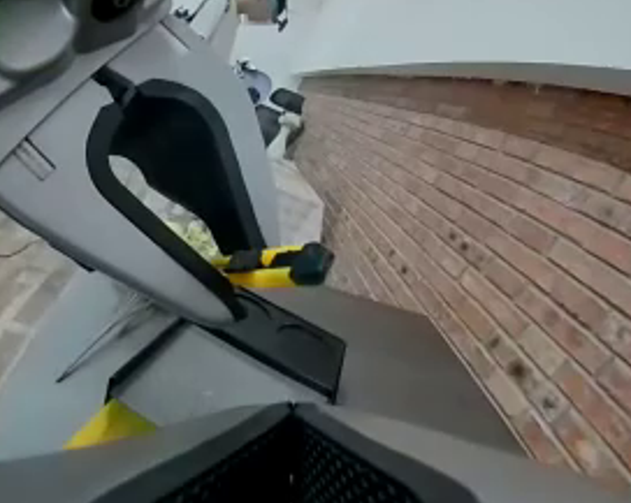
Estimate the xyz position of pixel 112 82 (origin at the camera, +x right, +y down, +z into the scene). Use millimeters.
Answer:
(-69, -57, 102)

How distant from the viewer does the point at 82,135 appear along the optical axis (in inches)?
3.57

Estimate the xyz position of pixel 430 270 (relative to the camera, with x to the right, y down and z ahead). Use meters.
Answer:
(0.339, 0.056, 1.018)

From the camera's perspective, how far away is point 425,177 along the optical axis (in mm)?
1173

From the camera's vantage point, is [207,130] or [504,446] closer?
[207,130]

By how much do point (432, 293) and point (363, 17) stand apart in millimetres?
1885

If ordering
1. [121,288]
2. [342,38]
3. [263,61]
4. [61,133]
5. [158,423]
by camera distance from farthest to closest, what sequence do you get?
[263,61]
[342,38]
[121,288]
[158,423]
[61,133]

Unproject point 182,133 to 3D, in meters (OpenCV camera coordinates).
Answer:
(-0.056, -0.049, 0.137)

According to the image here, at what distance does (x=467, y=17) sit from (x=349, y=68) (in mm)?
1092

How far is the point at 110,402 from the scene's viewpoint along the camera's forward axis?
0.281 meters

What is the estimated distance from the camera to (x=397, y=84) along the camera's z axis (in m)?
1.565

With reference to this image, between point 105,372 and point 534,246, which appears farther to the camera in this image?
point 534,246

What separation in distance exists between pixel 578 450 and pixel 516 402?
0.162m

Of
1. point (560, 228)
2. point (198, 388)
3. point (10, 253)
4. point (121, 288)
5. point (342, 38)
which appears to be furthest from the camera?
point (342, 38)

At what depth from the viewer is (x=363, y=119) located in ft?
5.953

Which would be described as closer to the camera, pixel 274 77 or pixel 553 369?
pixel 553 369

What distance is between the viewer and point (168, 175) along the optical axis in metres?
0.159

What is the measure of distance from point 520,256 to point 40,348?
89.0 cm

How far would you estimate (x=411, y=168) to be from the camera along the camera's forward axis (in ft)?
4.158

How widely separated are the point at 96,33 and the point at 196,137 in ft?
0.191

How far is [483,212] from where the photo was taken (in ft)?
2.909

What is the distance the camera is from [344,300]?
2.706ft

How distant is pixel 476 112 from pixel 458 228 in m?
0.386
